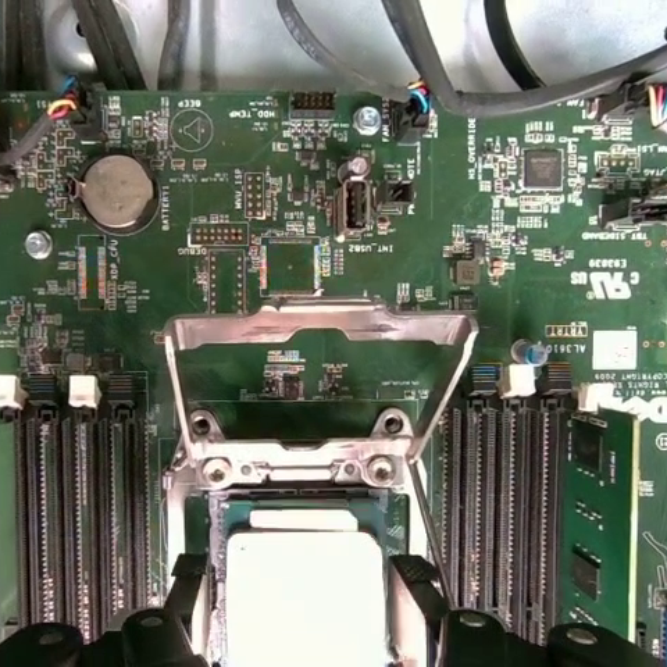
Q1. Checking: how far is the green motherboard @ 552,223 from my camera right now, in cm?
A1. Somewhere near 16.0 cm.

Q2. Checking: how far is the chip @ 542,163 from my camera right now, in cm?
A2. Somewhere near 15.9 cm.

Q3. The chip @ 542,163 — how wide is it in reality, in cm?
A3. Maybe 1.1 cm.

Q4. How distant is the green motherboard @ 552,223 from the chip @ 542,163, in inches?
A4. Approximately 0.7 in.

